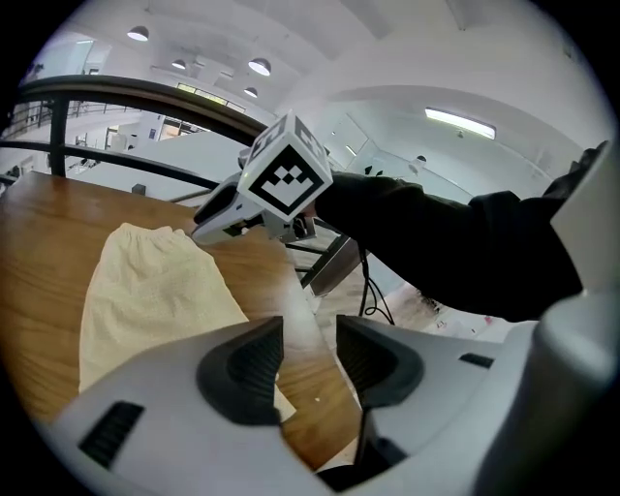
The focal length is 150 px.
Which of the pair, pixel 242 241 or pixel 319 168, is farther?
pixel 242 241

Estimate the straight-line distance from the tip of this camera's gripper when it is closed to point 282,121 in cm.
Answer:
17.9

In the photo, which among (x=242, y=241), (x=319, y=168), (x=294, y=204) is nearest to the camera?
(x=319, y=168)

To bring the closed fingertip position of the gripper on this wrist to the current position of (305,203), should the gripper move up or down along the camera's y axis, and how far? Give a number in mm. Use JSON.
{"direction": "up", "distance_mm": 100}

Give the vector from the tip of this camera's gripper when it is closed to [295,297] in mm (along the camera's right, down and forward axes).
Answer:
(-41, 68, 231)

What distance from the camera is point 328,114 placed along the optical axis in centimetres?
221.8

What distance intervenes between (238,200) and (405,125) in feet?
13.26

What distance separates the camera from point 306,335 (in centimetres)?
27.5

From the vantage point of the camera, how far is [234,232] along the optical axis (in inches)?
7.18

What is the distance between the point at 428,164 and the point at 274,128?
3.38 meters

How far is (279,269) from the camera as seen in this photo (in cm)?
38.3

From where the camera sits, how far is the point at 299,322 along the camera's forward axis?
0.29m

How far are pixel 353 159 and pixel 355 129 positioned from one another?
0.71 m

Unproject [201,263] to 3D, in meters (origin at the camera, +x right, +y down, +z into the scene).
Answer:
(-0.196, 0.028, 0.231)

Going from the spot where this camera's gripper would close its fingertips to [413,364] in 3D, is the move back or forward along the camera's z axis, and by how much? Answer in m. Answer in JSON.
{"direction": "back", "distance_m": 0.070}

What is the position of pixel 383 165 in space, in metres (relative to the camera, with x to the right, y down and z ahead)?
(1.735, -1.948, 2.959)

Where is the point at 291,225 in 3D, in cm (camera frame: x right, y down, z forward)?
(-2.2, -2.7, 17.5)

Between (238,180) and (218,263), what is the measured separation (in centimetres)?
19.4

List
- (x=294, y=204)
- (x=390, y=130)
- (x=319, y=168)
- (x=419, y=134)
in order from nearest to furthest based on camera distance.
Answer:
(x=319, y=168), (x=294, y=204), (x=419, y=134), (x=390, y=130)

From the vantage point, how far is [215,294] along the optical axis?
0.22m

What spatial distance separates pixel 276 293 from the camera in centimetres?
32.0

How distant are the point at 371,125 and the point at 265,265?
3.73 metres

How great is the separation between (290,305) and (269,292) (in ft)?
0.18

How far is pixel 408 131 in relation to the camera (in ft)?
7.48

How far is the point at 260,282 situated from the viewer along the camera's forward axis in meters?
0.32

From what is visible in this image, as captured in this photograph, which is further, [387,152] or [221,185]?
[387,152]

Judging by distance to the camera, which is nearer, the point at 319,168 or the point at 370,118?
the point at 319,168
